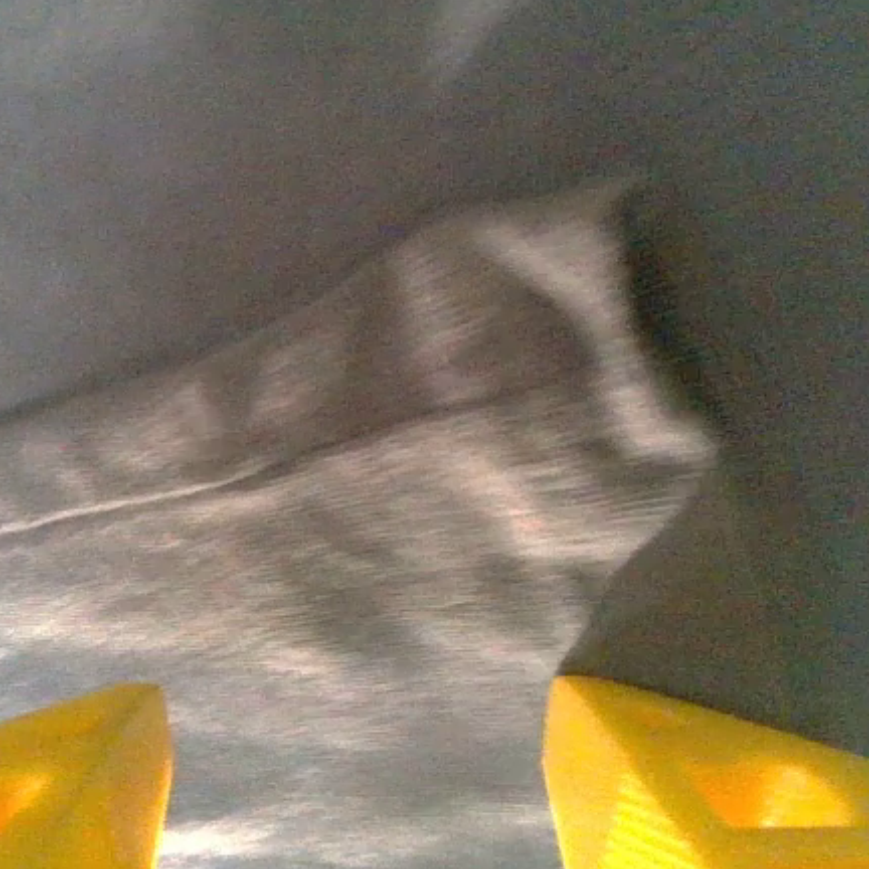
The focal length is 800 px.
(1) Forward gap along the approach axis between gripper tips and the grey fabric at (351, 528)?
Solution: 11 mm.
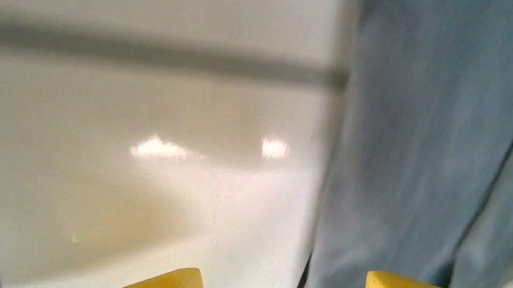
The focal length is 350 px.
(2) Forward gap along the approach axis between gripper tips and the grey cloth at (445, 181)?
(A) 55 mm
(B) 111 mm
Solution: A
